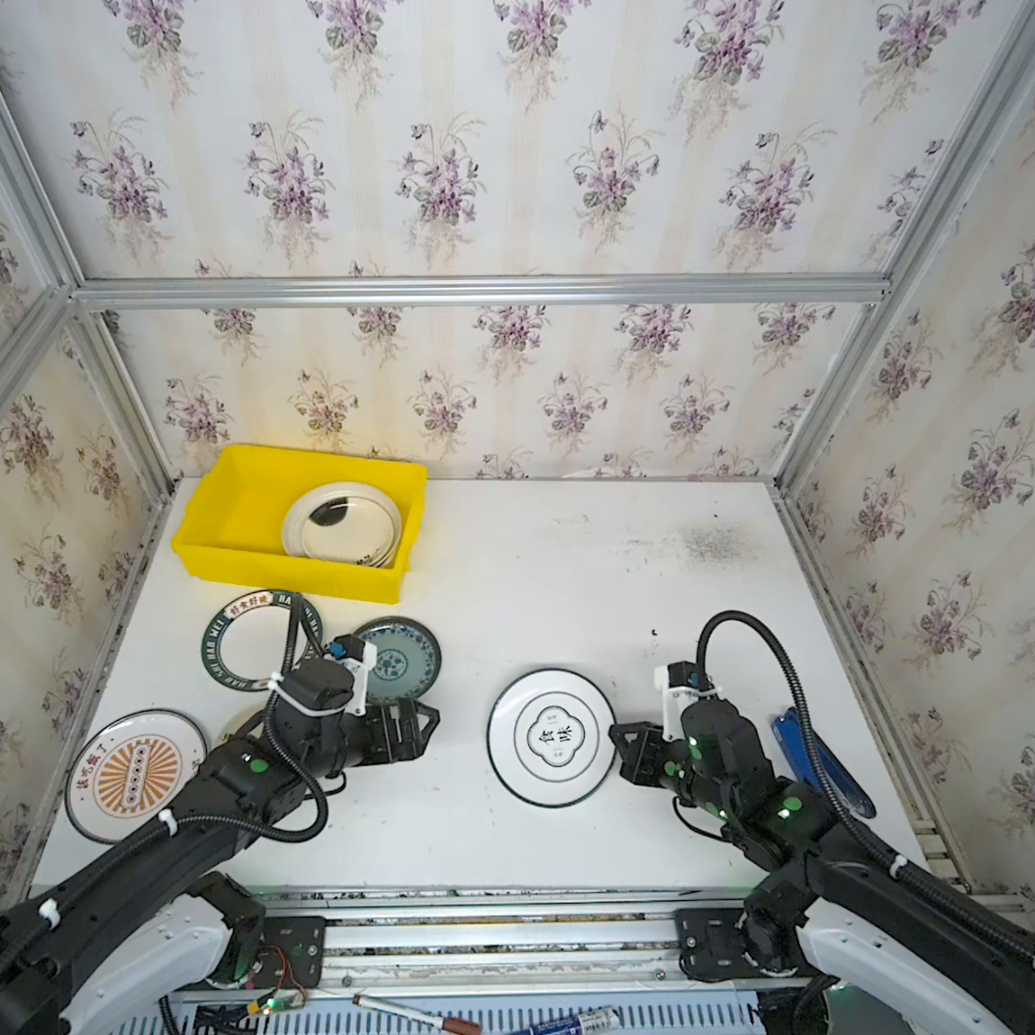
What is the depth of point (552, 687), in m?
0.91
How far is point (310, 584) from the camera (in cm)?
106.0
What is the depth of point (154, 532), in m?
1.22
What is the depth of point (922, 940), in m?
0.51
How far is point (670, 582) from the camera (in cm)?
110.4
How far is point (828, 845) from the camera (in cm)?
57.6
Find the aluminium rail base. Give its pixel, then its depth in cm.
(328, 970), 73.1 cm
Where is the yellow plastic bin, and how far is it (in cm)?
(321, 524), 110.9 cm
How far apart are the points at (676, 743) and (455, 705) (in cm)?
31.7
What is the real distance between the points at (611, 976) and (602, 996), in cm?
2.3
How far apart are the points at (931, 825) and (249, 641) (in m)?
0.98
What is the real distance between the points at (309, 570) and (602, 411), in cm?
59.3
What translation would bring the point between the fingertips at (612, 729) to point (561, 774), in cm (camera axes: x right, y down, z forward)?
-6.4, 6.1, 1.1
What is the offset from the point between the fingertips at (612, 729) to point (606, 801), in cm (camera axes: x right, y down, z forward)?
-0.3, 10.1, 2.1
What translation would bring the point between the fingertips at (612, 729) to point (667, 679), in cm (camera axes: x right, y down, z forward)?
5.0, -7.8, -6.5
